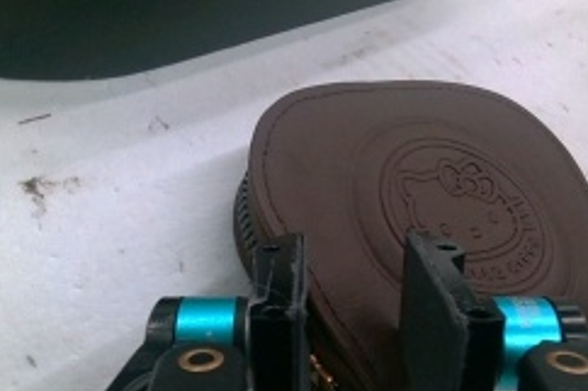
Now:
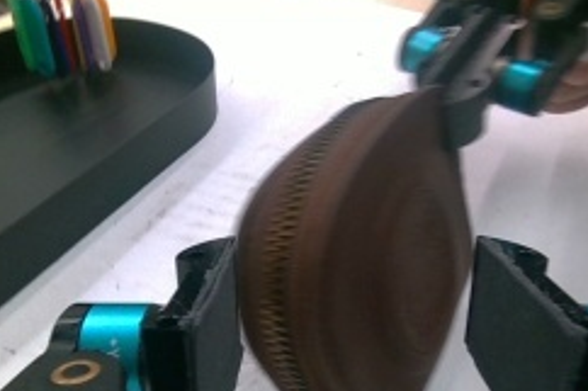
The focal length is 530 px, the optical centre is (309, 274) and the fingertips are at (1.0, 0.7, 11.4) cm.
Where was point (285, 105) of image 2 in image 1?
[504, 5]
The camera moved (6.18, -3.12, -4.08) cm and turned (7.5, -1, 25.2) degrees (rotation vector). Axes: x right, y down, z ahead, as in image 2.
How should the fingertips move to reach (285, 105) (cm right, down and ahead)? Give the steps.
Same point in image 1: (504, 5)
Lens distortion: small
Without the rotation = (504, 5) rotated by (-7.5, 1, -25.2) degrees = (390, 30)
Disparity in x = 390 − 285 = 105 px
Pixels from centre = 390 − 309 = 81 px
Depth = (focal length × move right − pixels from centre × move ahead) ÷ disparity = (530 × 6.18 − 81 × (-4.08)) ÷ 105 = (3275.4 − (-330.48)) ÷ 105 = 3605.88 ÷ 105 = 34.3 cm
Right of the camera = (x − centre x) × depth ÷ focal length = (285 − 309) × 34.3 ÷ 530 = -1.6 cm
Down from the camera = (y − centre y) × depth ÷ focal length = (105 − 274) × 34.3 ÷ 530 = -10.9 cm
Offset = (right, down, depth) − fingertips = (-1.6, -10.9, 34.3) − (1.0, 0.7, 11.4) = (-2.6, -11.6, 22.9) cm
Between the fingers? no
